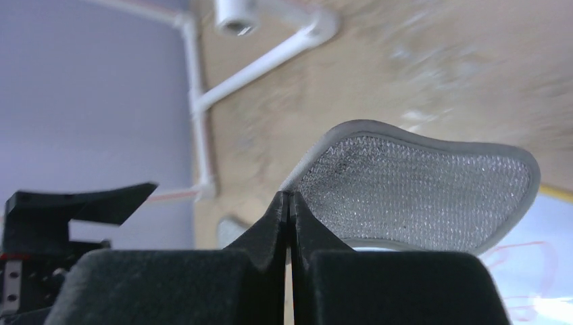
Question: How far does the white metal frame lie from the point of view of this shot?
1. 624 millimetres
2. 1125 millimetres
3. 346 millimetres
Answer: 3

